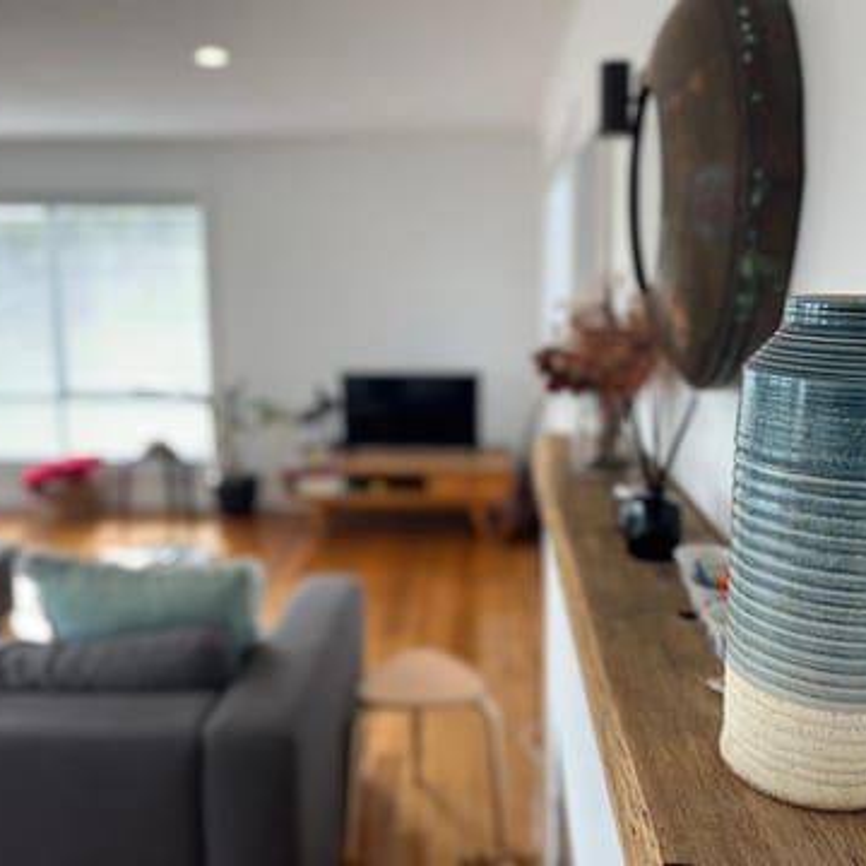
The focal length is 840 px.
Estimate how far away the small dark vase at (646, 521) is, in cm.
108.7
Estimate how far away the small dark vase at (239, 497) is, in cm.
547.9
